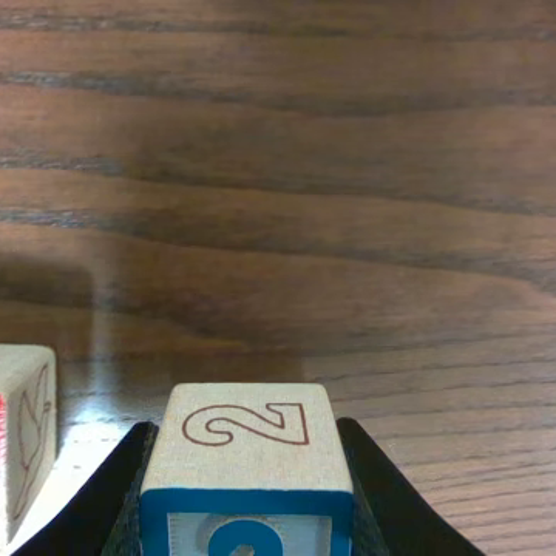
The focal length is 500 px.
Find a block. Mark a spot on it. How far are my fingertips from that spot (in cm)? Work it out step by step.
Where the fingertips would meet: at (235, 460), depth ≈ 9.5 cm
Block: at (246, 487), depth ≈ 7.2 cm
Ahead = object depth - fingertip depth = 7.2 - 9.5 = -2.3 cm
Right of the fingertips ≈ 0.2 cm
Down from the fingertips ≈ -0.5 cm
Distance = √(ahead² + right² + down²) = √((-2.3)² + 0.2² + (-0.5)²) = 2.4 cm
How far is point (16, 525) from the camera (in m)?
0.089
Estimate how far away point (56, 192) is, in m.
0.109
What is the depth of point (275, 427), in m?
0.085
